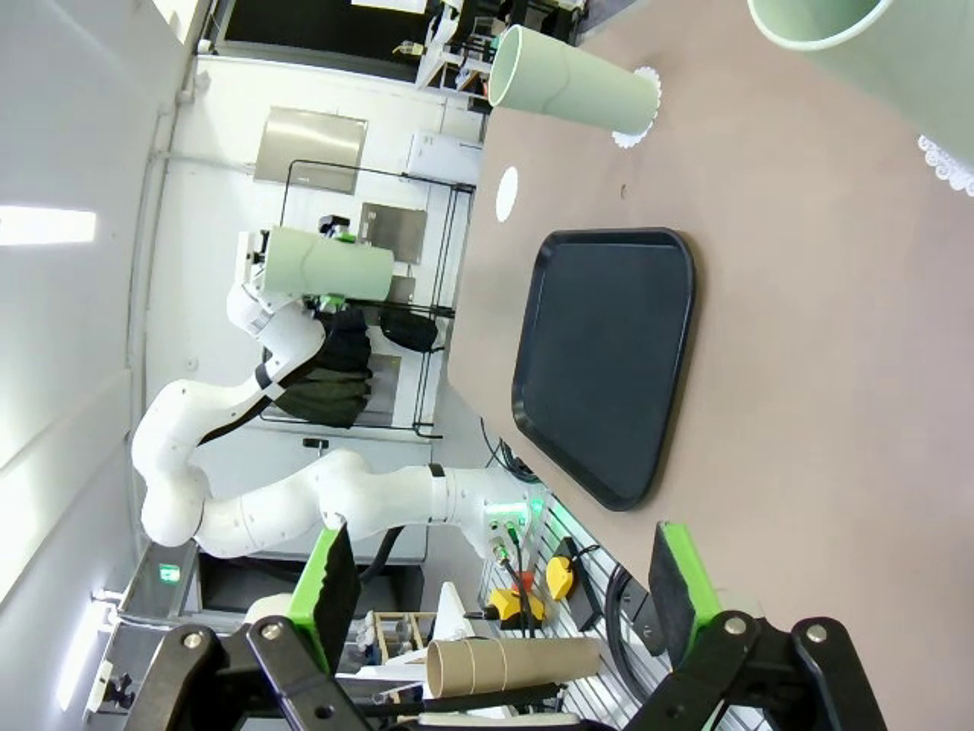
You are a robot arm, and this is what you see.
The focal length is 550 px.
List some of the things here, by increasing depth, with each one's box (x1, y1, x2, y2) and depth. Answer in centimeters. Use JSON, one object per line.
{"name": "black plastic tray", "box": [513, 228, 694, 510], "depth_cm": 56.8}
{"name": "brown cardboard tube", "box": [428, 638, 601, 697], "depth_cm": 68.7}
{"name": "green exit sign", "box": [158, 563, 180, 585], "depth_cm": 437.4}

